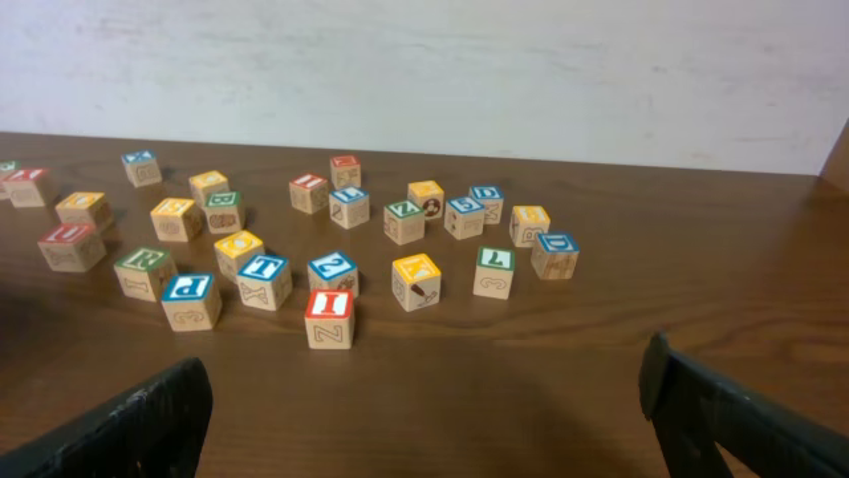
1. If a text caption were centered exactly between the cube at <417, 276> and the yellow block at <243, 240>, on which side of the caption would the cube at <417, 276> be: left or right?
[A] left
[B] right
[B]
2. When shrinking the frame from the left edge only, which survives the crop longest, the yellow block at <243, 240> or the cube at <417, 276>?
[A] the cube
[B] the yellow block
[A]
